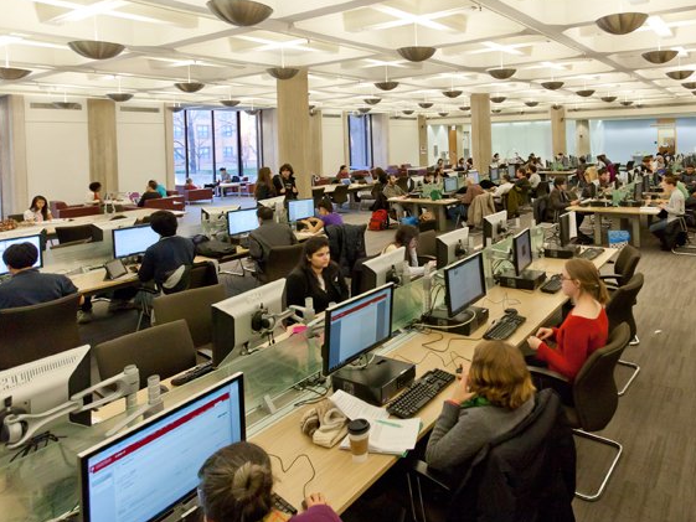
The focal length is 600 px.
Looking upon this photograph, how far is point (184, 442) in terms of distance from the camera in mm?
1825

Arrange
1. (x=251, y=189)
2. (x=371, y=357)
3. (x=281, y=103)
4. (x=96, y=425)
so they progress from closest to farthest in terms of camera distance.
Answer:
(x=96, y=425), (x=371, y=357), (x=281, y=103), (x=251, y=189)

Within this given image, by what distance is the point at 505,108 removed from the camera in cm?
2626

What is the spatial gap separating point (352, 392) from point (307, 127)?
30.3 feet

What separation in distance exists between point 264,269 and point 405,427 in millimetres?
4097

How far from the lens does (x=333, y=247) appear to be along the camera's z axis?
6209mm

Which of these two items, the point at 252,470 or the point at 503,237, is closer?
the point at 252,470

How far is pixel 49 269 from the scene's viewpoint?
6100 millimetres

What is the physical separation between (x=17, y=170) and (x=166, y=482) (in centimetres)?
1585

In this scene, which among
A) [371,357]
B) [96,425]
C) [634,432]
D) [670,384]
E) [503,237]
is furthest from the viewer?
[503,237]

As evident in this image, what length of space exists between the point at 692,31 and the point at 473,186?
446 centimetres

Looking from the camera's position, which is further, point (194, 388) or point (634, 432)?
point (634, 432)

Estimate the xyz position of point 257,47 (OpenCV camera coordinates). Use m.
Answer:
(-1.60, -3.77, 10.61)

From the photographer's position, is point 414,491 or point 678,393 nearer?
point 414,491

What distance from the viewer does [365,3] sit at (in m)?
6.68

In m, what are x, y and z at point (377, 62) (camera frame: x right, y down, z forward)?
(0.60, -4.00, 12.17)

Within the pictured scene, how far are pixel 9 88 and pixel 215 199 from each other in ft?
29.4

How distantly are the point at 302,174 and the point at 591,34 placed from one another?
5573mm

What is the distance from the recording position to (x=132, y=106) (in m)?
18.4

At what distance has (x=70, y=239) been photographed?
8.18 meters

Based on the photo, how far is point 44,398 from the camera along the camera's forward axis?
205cm

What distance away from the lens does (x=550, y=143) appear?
30.6 metres

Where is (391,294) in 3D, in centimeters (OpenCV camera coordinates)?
(23, 18, 322)
